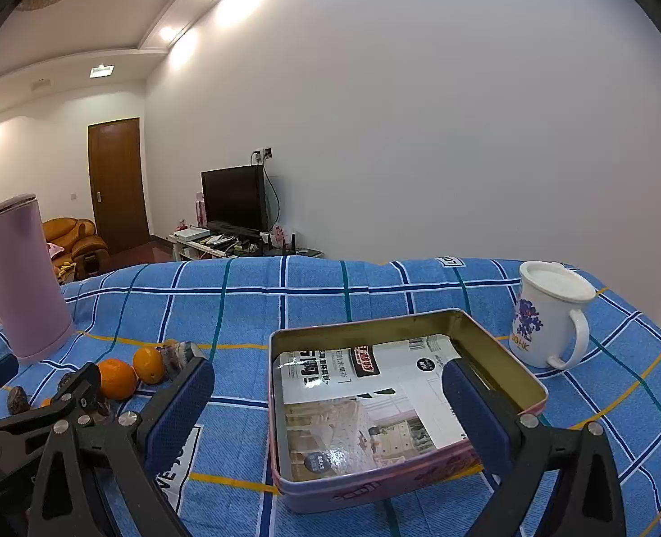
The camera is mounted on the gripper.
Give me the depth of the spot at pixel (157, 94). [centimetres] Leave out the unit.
268.4
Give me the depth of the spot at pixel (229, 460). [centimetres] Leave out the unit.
15.5
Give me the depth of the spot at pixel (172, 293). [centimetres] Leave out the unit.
32.8
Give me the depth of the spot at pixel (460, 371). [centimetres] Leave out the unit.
8.6
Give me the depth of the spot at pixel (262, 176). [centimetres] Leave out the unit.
164.2
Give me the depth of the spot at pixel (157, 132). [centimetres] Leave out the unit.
288.3
